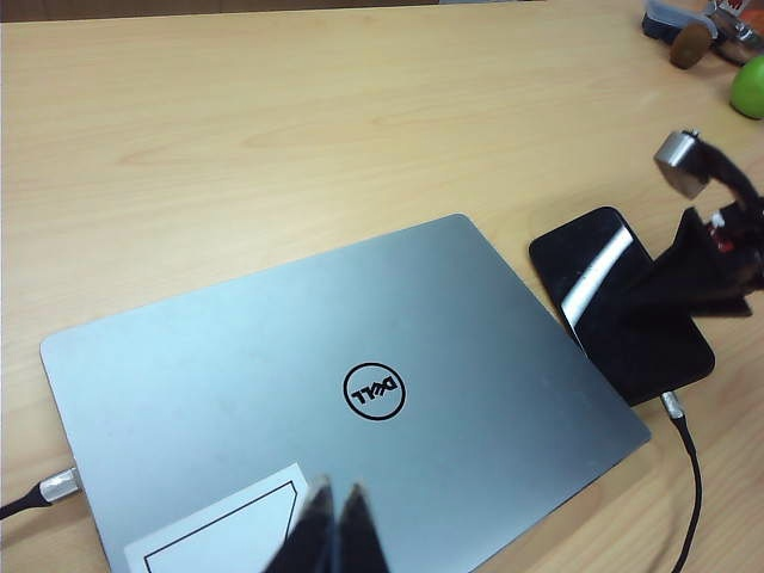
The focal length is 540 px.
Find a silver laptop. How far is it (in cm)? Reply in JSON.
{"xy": [359, 382], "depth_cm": 34.3}
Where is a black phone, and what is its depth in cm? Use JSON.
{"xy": [615, 305], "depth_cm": 43.9}
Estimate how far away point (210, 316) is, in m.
0.346
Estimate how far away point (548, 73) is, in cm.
72.4
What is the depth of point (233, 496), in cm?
28.4
